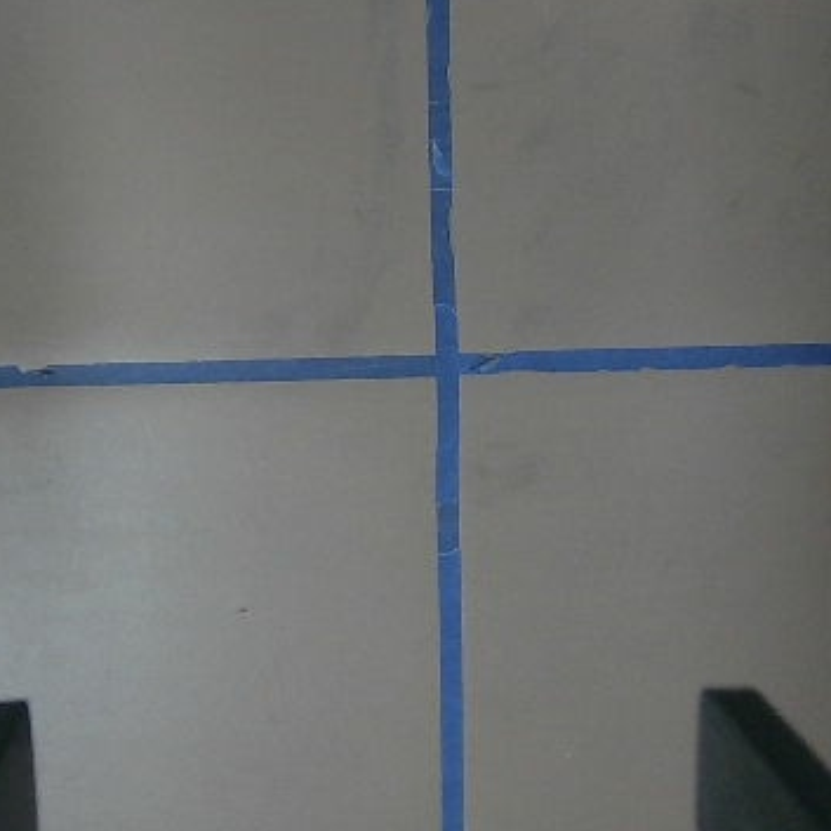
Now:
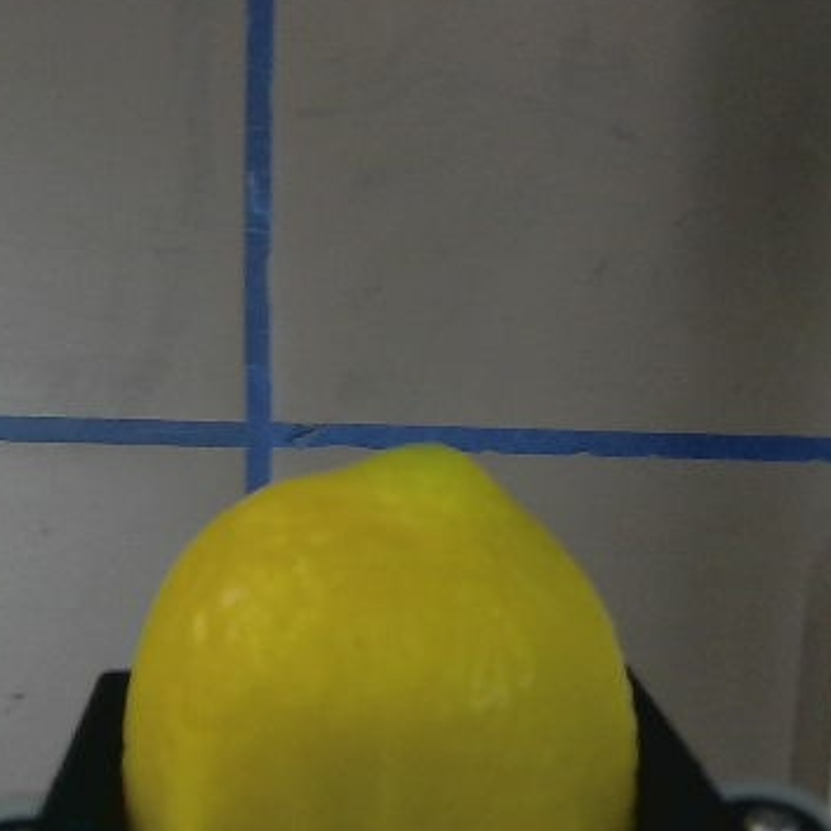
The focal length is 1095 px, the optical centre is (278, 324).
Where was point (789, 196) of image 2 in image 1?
out of view
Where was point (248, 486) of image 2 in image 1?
[439, 410]
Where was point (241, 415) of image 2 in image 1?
[431, 348]
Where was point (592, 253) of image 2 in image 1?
[727, 192]
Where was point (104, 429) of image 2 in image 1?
[315, 367]
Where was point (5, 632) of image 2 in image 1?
[233, 552]
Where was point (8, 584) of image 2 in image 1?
[234, 509]
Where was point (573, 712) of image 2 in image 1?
moved
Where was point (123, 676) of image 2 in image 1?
on the gripper
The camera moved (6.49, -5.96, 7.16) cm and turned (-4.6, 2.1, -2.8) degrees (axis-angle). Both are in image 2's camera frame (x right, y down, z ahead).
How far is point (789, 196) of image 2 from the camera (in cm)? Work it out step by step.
Same point in image 1: out of view, so can't triangulate
Estimated depth ≈ 39.4 cm
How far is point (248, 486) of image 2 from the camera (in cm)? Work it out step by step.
Same point in image 1: (439, 410)
Lens distortion: small
With the camera's turn undone = (439, 410) rotated by (4.6, -2.1, 2.8) degrees = (396, 328)
Shift in y = 328 - 486 = -158 px
Pixels from centre = 328 - 324 = 4 px
Depth = (focal length * move down - pixels from centre * move ahead) / shift = (1095 * (-5.96) - 4 * 7.16) / (-158) = (-6526.2 - 28.64) / (-158) = -6554.84 / (-158) = 41.5 cm
